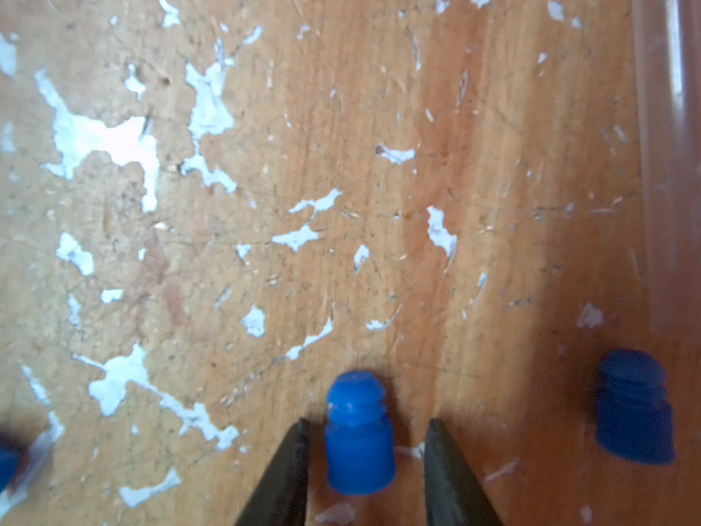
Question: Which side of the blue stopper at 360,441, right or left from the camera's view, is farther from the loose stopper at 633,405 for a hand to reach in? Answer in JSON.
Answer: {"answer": "left"}

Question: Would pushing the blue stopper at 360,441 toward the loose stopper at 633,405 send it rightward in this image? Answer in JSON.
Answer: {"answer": "yes"}

